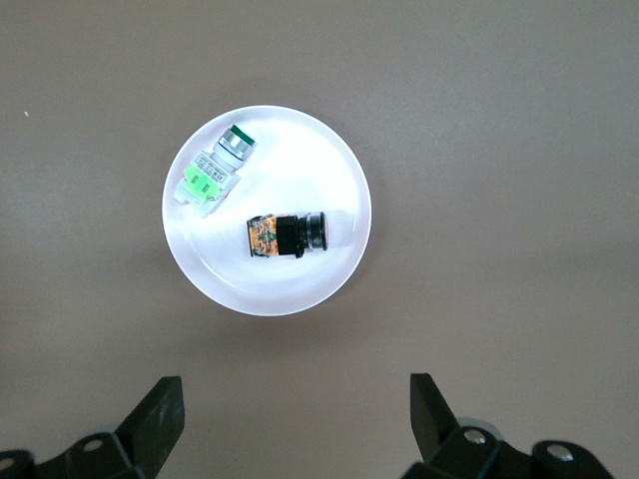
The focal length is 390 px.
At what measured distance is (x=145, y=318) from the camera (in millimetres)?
376

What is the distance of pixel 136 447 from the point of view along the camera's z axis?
11.3 cm

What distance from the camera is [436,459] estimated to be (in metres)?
0.092

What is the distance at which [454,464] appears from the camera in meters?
0.092

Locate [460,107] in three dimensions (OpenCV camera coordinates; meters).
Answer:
(0.122, -0.117, 0.336)

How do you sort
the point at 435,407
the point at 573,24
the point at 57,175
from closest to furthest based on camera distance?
the point at 435,407 → the point at 573,24 → the point at 57,175

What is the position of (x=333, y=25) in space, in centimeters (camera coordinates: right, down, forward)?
(1.1, -18.6, 33.1)

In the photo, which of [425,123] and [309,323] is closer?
[425,123]

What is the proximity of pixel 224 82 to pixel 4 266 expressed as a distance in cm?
28.0

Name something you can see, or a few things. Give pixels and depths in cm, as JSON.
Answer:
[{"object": "green-and-white component", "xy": [209, 180], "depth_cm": 32.4}, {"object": "orange switch", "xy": [287, 236], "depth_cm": 32.7}, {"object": "pink plate", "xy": [270, 289], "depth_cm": 36.3}]

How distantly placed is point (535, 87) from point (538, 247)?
14.2cm

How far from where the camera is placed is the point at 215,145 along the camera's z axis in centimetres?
32.7

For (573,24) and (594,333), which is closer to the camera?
(573,24)

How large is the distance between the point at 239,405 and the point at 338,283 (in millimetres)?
164

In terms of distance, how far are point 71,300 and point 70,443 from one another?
0.154 meters

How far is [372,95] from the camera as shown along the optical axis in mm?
339

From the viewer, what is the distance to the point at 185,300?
0.371m

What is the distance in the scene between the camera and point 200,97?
0.345m
